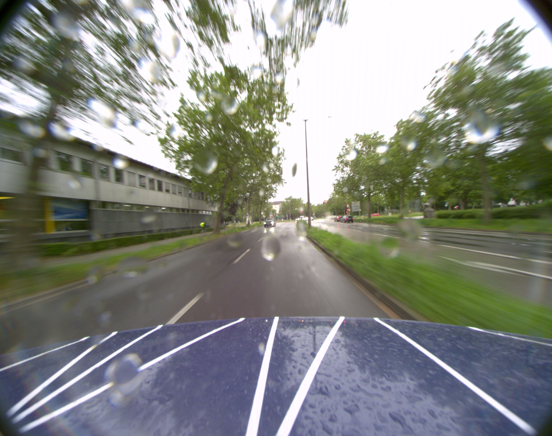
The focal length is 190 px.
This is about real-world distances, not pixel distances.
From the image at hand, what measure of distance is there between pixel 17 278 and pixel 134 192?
1928 centimetres

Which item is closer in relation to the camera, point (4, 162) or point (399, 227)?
point (4, 162)

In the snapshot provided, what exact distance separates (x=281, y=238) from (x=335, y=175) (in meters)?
30.0

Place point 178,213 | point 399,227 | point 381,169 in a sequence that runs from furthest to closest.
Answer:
1. point 178,213
2. point 381,169
3. point 399,227

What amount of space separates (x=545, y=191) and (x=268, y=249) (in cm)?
2642

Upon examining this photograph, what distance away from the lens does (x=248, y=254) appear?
911cm

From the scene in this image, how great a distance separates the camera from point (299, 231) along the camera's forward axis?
842 inches

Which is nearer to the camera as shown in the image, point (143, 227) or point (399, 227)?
point (143, 227)

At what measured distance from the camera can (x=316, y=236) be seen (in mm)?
12128

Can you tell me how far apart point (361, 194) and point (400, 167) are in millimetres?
19797

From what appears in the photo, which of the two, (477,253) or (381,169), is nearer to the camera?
(477,253)

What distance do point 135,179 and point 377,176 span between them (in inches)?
1200

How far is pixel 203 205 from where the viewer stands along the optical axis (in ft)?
122

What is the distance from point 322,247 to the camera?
9052 mm

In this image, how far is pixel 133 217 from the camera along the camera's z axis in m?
21.4

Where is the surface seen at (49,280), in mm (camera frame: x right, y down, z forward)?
(-6058, 1601, 5160)

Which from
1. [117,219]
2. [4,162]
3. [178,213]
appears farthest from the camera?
[178,213]

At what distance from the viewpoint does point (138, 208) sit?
2591 centimetres

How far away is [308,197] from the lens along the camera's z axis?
19017 mm

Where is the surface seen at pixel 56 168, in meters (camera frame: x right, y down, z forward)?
(-5.37, -1.26, 4.72)

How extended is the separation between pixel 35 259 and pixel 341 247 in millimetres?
9627

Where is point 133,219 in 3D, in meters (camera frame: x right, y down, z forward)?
(-15.88, -0.08, 21.43)

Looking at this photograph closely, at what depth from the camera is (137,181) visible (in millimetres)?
21745
